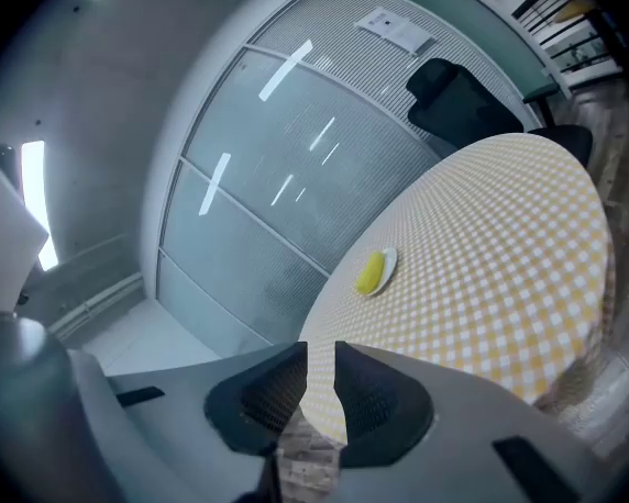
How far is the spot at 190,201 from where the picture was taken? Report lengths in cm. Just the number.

127.1

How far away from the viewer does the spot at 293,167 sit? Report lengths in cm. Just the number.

102.6

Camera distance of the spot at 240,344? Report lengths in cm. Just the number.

176.4

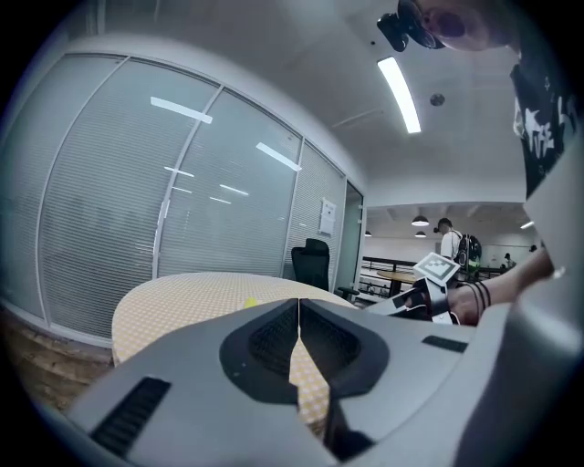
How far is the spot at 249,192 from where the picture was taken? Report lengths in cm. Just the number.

112.6

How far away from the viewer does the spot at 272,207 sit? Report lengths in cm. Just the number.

128.6

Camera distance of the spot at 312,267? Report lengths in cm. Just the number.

137.1

